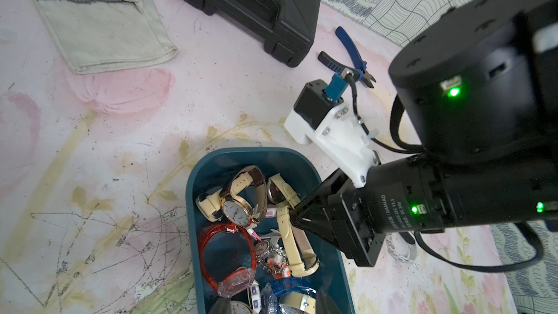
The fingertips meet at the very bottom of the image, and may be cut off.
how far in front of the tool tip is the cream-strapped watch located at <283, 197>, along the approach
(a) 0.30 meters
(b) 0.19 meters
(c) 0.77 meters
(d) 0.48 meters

(b) 0.19 meters

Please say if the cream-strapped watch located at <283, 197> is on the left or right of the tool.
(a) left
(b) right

(b) right

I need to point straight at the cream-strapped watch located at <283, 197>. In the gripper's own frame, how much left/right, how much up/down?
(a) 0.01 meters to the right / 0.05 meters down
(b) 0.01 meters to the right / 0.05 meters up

(a) 0.01 meters to the right / 0.05 meters down

